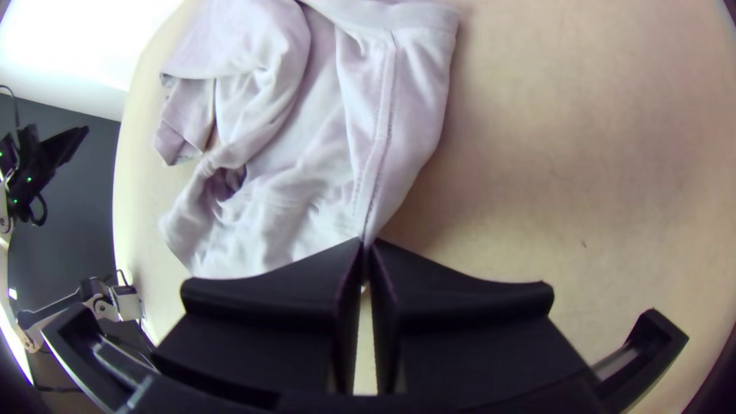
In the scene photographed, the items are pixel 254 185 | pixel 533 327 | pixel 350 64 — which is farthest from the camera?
pixel 254 185

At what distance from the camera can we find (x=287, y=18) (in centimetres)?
17.0

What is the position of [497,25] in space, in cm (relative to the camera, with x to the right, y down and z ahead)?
(7.8, -8.9, 12.4)

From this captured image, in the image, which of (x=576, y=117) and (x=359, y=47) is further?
(x=359, y=47)

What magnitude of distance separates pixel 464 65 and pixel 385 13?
56mm

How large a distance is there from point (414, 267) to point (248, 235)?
13.5cm

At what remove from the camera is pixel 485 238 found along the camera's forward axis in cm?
11.8

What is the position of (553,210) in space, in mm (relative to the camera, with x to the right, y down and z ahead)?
(91, 17, 105)

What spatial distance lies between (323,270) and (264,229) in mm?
108

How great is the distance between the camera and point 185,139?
21.9cm

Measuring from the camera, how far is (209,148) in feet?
0.73

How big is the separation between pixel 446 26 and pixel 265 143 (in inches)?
5.46

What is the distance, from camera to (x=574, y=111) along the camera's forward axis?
0.10 meters

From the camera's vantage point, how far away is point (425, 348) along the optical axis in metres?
0.04

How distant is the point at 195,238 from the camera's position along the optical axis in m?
0.19

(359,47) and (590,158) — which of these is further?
(359,47)

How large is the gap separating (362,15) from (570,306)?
205 mm

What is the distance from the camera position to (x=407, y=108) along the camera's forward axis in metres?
0.12

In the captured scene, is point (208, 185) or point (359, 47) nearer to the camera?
point (359, 47)

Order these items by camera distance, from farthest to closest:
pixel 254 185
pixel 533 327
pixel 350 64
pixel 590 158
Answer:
pixel 254 185 > pixel 350 64 > pixel 590 158 > pixel 533 327

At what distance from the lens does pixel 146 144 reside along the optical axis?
1.106ft

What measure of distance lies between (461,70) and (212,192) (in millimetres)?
198

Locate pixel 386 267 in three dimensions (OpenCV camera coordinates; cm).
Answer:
(0.5, 2.4, 6.6)
